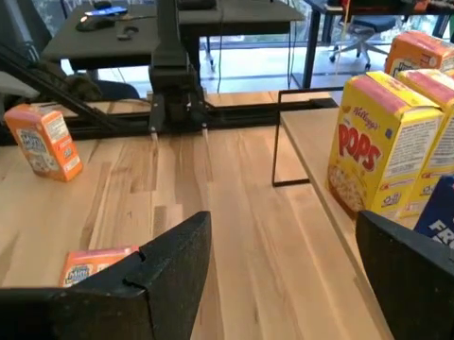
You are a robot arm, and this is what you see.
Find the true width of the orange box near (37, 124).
Approximately 3.5 in.
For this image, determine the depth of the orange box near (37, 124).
Depth: 18.4 in.
